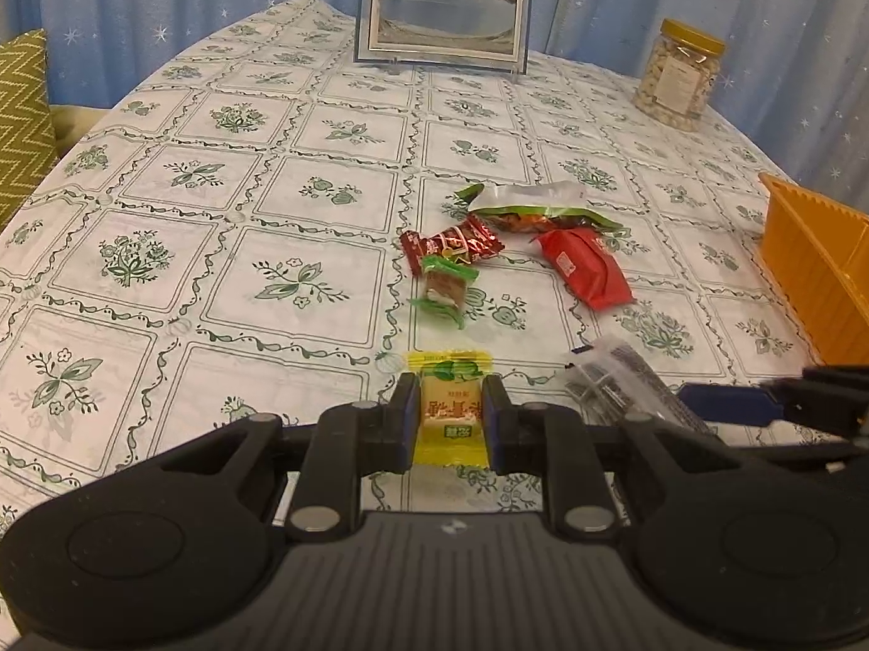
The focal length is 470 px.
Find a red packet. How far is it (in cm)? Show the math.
Location: (575, 252)
Opposite edges: (560, 230), (612, 306)
Apparent span = sqrt((612 - 560)**2 + (306 - 230)**2) = 92 px
Actual span ~ 5.4 cm
Depth = focal length * actual span / apparent span = 470 * 5.4 / 92 = 27.6 cm
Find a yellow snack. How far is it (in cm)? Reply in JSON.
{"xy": [449, 439], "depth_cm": 13.9}
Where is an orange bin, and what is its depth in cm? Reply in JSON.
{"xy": [843, 285], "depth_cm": 23.6}
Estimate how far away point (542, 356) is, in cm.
23.1
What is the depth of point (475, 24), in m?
0.51
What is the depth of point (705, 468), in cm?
7.4
